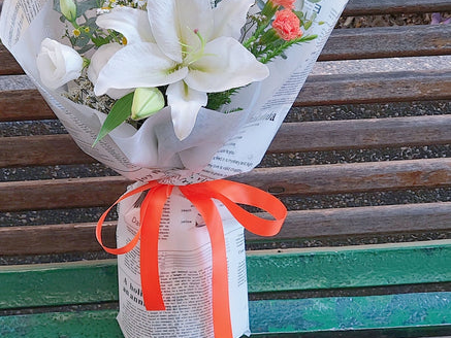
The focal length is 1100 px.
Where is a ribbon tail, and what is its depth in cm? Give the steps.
Location: (152, 246)
Edges: (149, 309), (155, 187)
Size in the image = sqrt((155 - 149)^2 + (309 - 187)^2) = 122 px
Real size: about 14.0 cm
Depth = focal length * real size / size in the image = 1100 * 14.0 / 122 = 126.2 cm
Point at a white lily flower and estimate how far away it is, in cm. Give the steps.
Location: (181, 44)
Edges: (98, 73), (240, 28)
Size in the image = sqrt((240 - 98)^2 + (73 - 28)^2) = 149 px
Real size: about 15.3 cm
Depth = focal length * real size / size in the image = 1100 * 15.3 / 149 = 113.0 cm
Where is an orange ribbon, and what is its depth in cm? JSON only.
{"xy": [218, 245], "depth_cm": 126.2}
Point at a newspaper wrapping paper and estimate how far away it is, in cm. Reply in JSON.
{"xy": [157, 131], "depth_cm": 115.5}
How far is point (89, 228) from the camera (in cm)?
150.2
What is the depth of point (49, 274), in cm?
149.8
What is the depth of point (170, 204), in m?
1.288
